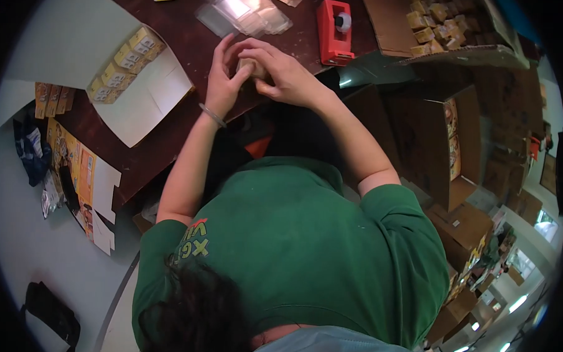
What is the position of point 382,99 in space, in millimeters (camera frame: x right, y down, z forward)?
(380, -289, 609)

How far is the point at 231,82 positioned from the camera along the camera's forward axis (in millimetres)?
275

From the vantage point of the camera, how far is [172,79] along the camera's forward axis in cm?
33.2

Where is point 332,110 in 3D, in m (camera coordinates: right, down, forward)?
(0.086, -0.109, 0.297)

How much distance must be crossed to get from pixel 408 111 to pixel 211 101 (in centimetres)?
67.5

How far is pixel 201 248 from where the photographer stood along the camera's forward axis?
0.204 metres

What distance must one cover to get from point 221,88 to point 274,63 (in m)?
0.095

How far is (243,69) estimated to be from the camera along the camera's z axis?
0.272m

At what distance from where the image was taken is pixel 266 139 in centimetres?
56.7

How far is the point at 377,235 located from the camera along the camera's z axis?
199 mm

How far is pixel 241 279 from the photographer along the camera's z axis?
17.4 cm

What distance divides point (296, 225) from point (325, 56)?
34.4 centimetres

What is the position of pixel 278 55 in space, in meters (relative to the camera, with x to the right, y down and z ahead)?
(-0.005, -0.189, 0.258)

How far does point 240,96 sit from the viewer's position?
1.301ft

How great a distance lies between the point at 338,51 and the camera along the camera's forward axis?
0.305m
